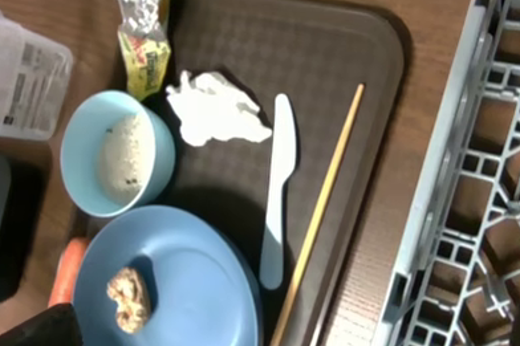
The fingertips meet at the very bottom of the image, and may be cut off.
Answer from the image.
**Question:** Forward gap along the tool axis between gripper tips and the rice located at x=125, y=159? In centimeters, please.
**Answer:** 33.3 centimeters

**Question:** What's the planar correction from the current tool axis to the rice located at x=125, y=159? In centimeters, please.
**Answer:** Left: 17.9 centimeters; down: 8.9 centimeters

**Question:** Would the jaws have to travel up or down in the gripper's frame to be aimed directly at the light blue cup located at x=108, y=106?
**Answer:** Down

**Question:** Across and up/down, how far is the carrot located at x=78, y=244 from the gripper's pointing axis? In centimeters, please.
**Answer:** Left: 23.0 centimeters; down: 17.1 centimeters

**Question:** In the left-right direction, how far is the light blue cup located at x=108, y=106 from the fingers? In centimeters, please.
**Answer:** Left: 19.1 centimeters

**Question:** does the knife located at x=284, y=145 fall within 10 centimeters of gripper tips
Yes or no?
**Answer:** No

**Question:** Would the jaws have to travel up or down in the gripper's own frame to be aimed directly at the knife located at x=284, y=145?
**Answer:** Down

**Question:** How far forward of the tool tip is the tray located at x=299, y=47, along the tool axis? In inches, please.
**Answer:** 13.0 inches

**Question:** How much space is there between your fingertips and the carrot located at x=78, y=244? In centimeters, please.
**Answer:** 41.7 centimeters

